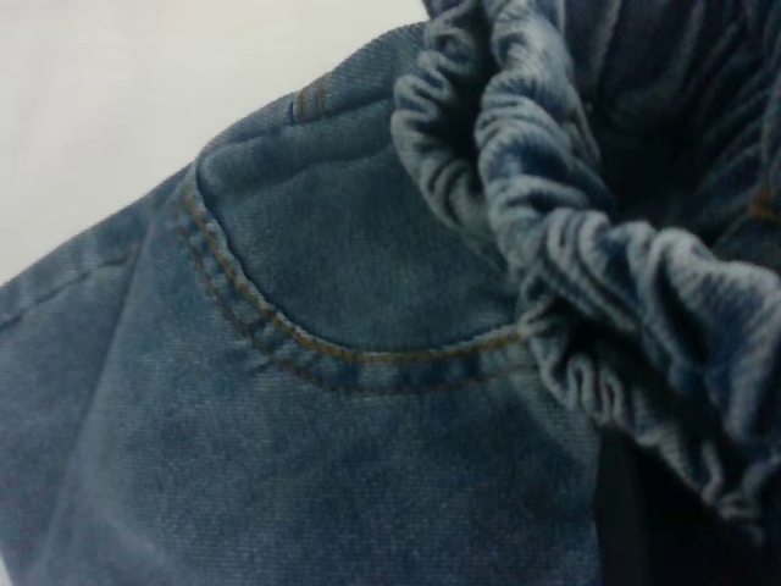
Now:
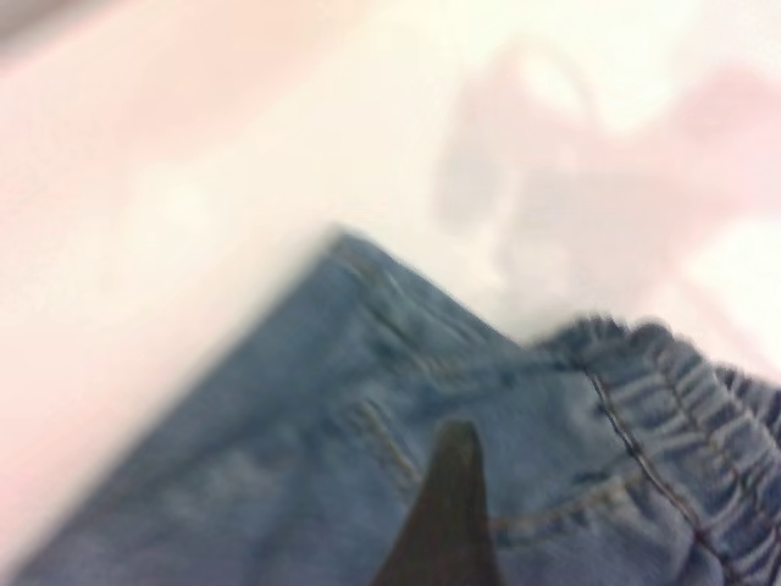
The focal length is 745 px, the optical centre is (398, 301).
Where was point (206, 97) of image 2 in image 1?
out of view
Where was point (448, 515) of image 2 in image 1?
on the gripper
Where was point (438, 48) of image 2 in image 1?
out of view
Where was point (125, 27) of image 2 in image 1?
out of view
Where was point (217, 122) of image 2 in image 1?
out of view
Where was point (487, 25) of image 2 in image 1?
out of view
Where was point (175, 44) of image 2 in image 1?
out of view
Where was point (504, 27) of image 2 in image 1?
out of view
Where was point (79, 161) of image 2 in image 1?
out of view
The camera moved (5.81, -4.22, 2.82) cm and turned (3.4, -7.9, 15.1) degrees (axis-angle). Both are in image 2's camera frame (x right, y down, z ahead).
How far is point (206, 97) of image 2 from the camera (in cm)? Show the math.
In image 1: out of view, so can't triangulate
Depth by eye: about 35.9 cm
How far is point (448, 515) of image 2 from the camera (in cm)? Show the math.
In image 1: it moves with the camera, so can't triangulate
Depth by eye: about 9.5 cm
